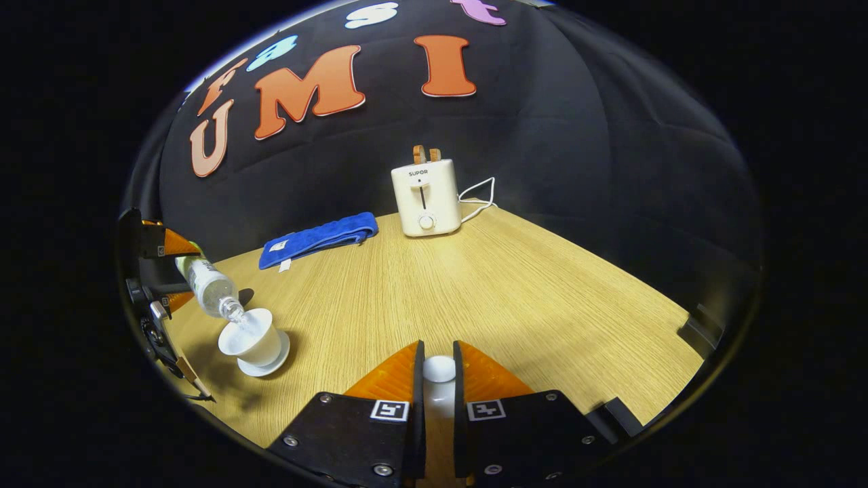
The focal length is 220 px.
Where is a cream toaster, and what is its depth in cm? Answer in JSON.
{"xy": [426, 196], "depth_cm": 42.0}
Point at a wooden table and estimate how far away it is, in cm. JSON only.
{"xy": [515, 298], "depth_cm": 22.9}
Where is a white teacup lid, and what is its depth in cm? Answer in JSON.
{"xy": [439, 371], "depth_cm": 11.0}
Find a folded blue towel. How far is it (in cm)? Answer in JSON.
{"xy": [319, 238], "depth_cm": 50.4}
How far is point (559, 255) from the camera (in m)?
0.29
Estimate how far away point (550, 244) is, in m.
0.33
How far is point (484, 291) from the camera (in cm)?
25.5
